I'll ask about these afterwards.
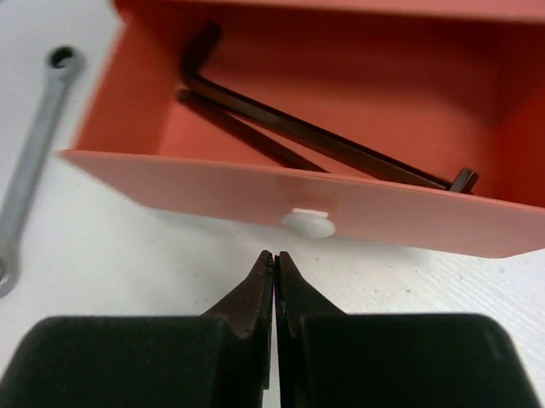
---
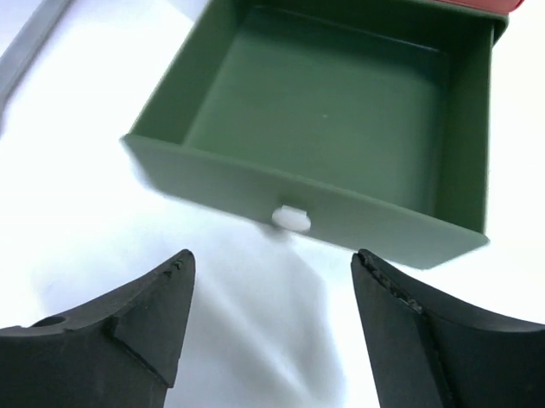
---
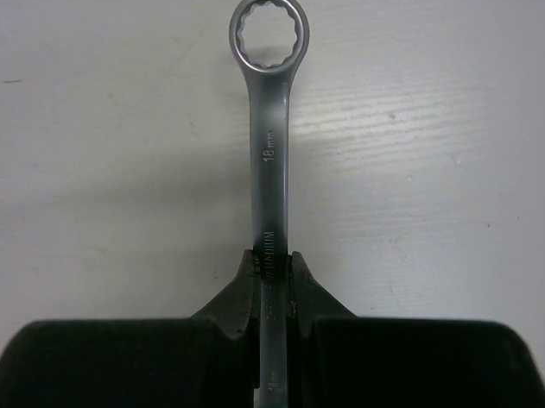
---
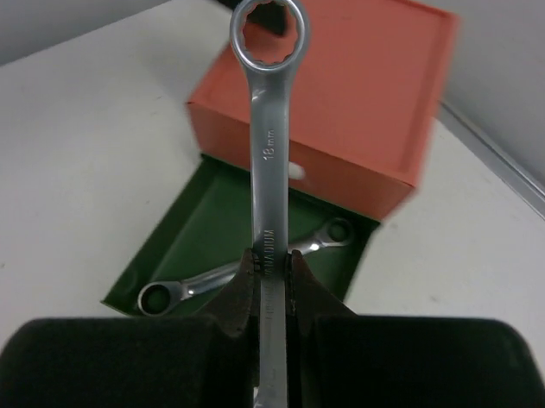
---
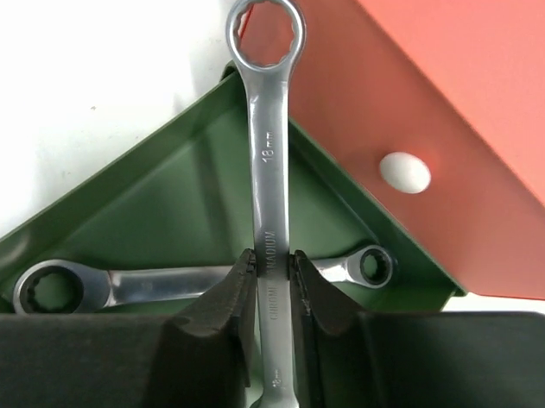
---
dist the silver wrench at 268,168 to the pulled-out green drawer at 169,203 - 11.0 cm.
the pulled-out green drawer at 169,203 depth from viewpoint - 21.3 cm.
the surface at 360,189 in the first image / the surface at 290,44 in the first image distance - 13.3 cm.
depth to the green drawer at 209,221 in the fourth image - 37.4 cm.
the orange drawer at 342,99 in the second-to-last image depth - 27.1 cm.
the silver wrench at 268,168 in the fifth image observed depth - 12.2 cm.
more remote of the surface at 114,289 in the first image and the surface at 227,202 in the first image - The surface at 114,289 in the first image.
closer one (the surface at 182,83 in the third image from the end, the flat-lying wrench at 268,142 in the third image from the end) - The flat-lying wrench at 268,142 in the third image from the end.
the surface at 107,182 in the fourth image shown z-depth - 39.0 cm.
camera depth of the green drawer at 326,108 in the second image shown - 25.9 cm.
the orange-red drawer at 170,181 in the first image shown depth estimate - 13.6 cm.
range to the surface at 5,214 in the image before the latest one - 36.8 cm.
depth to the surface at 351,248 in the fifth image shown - 25.0 cm.
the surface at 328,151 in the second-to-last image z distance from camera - 24.9 cm.
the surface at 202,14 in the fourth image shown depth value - 51.4 cm.
